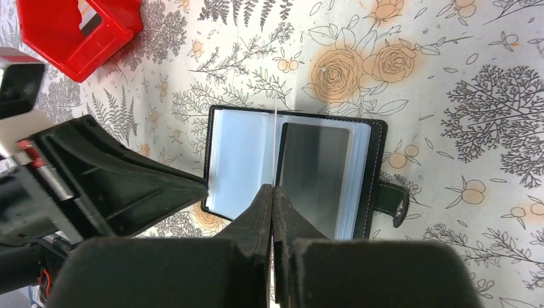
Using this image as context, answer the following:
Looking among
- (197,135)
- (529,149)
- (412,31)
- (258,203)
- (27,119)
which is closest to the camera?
(258,203)

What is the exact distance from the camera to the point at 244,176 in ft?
0.795

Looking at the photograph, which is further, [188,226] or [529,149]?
[188,226]

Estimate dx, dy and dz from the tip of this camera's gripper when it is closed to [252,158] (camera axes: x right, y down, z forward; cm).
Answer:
(-1.8, -1.7, 8.9)

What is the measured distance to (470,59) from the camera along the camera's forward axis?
0.167 metres

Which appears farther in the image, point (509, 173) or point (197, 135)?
point (197, 135)

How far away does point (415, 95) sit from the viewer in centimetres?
18.2

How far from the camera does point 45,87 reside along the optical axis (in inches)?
18.05

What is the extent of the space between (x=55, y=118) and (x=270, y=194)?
0.481 m

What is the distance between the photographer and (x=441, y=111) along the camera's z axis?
0.574 ft

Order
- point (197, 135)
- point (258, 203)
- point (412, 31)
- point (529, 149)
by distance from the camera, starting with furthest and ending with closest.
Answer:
1. point (197, 135)
2. point (412, 31)
3. point (529, 149)
4. point (258, 203)

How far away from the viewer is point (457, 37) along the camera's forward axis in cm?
17.0

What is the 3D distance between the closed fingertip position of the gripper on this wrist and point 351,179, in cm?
7.1

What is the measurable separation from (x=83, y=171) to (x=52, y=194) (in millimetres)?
25

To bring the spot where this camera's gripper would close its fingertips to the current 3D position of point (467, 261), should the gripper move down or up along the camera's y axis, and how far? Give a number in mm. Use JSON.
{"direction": "down", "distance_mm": 46}

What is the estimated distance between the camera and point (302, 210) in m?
0.212

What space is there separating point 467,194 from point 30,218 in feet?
0.995

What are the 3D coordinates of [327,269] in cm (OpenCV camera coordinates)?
(0.6, 1.3, 3.1)

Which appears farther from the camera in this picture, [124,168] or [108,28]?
[108,28]

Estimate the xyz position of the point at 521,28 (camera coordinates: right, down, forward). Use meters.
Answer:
(0.139, -0.073, 0.155)

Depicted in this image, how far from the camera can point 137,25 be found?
318 mm

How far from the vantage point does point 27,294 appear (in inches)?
19.36

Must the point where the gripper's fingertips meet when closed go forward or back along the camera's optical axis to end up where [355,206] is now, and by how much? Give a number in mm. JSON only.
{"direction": "forward", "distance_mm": 45}

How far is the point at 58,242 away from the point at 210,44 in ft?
1.335

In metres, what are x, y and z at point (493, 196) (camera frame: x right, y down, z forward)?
(0.129, 0.023, 0.162)

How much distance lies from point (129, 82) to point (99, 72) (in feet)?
0.240
